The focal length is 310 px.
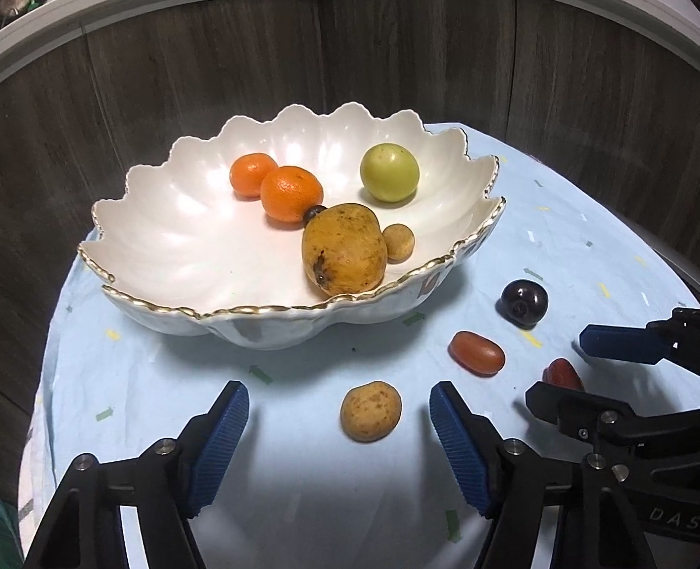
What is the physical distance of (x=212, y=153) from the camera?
0.26 meters

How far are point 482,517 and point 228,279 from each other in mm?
195

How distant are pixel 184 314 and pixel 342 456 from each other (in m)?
0.09

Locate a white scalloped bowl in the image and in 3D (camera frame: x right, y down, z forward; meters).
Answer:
[152, 245], at (-0.147, -0.032, 0.196)

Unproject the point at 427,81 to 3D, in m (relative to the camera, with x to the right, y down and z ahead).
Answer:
(0.136, -0.356, 0.443)

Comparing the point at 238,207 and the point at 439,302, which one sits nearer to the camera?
the point at 439,302

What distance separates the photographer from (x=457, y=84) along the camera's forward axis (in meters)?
0.41

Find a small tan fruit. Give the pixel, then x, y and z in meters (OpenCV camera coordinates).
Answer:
(370,411), at (0.009, 0.050, 0.115)

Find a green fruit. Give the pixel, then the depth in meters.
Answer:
(389, 172), 0.221 meters

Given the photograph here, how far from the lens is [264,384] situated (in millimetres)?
145

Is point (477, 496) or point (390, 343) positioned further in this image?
point (390, 343)

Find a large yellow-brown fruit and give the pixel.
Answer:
(345, 250)

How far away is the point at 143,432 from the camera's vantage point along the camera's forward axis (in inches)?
4.74

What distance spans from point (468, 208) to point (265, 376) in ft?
0.50

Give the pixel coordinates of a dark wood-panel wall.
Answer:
(393, 64)

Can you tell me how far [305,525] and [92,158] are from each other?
46.6 centimetres

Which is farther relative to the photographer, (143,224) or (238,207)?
(238,207)

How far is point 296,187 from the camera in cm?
20.9

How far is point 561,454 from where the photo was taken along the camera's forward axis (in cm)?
10.7

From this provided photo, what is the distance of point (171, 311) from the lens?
0.10 m

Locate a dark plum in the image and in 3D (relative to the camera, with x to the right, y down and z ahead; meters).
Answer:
[524, 301], at (0.099, 0.008, 0.156)

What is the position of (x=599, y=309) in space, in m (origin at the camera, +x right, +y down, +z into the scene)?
(0.177, 0.014, 0.166)

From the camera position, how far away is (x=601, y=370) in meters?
0.14
